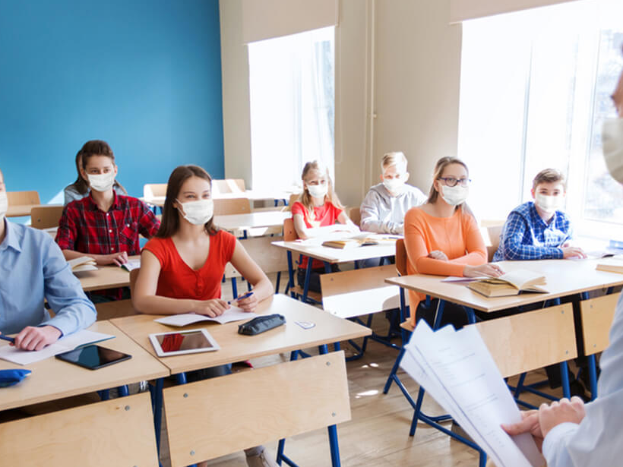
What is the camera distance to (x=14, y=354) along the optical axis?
1.74 meters

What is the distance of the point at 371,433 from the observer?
106 inches

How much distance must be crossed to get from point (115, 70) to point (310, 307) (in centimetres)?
565

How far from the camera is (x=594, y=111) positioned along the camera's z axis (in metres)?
3.51

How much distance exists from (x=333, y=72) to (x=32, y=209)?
3057 millimetres

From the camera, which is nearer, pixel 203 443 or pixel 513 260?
pixel 203 443

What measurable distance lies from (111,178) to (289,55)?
384cm

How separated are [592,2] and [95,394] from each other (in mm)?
3435

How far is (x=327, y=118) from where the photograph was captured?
19.9 ft

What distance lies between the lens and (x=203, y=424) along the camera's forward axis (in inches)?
65.7

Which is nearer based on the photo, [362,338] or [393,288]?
[393,288]

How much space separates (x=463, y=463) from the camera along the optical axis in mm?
2434

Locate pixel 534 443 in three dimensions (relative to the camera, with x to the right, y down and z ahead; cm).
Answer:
(41, 39, 104)

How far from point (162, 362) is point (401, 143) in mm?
3508

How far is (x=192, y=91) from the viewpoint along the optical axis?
293 inches

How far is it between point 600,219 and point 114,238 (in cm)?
299

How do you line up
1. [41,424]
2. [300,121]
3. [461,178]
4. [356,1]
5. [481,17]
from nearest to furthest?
[41,424] < [461,178] < [481,17] < [356,1] < [300,121]

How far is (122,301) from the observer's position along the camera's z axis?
8.98 ft

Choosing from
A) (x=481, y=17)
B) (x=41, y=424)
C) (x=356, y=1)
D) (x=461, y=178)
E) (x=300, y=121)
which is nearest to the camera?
(x=41, y=424)

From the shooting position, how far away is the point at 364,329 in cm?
195

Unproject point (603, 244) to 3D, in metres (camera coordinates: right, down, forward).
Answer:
(1.84, 0.07, 3.55)

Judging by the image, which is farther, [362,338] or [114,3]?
[114,3]

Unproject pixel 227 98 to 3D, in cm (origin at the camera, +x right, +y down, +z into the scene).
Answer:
(-108, -174, 753)
